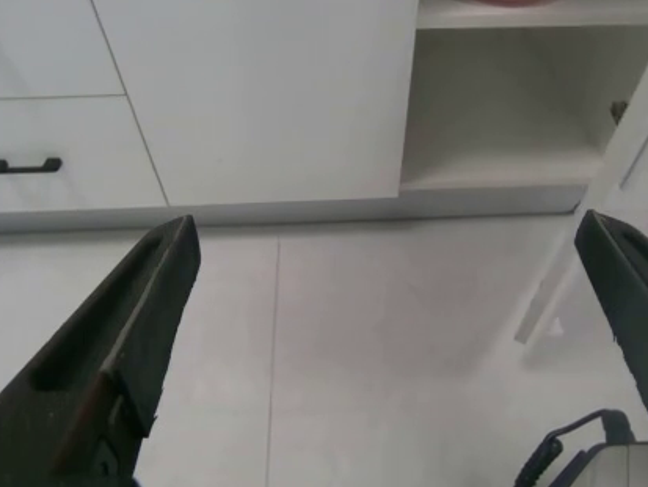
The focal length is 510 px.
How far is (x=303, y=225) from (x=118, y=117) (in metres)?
0.373

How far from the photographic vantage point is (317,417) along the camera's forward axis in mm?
744

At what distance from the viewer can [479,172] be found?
880 mm

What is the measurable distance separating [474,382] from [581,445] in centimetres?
16.7

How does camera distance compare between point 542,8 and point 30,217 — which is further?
point 30,217

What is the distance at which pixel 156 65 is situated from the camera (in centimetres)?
69.0

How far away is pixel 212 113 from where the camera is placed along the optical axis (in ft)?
2.451

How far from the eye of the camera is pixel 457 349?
0.807 meters

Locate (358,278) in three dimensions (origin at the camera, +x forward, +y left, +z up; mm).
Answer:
(901, -62, -62)

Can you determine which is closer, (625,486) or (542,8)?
(625,486)

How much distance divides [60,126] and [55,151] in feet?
0.171

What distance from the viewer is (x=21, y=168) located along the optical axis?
0.806 m

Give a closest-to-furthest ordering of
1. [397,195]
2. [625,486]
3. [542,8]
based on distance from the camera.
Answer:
[625,486] → [542,8] → [397,195]

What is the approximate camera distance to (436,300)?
0.867m

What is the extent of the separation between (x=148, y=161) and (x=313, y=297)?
33.9cm

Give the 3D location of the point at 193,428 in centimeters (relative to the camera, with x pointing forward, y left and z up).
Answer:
(74.0, 18.4, -26.2)

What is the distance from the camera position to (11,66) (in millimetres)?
693

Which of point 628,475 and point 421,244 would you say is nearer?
point 628,475

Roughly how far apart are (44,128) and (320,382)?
545 mm

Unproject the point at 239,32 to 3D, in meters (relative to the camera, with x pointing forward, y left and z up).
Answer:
(0.656, 0.104, 0.262)

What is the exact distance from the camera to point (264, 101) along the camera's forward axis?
0.731 meters

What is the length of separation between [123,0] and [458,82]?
2.180ft

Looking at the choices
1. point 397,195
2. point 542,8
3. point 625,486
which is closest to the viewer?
point 625,486
